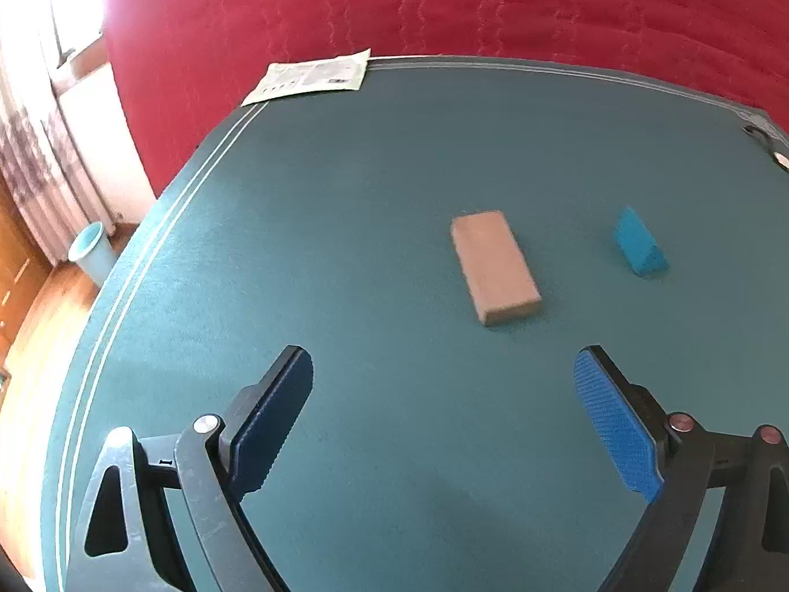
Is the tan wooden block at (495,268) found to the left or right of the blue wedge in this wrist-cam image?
Left.
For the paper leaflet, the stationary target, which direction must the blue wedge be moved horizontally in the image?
Left.
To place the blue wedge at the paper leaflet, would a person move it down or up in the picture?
Up.
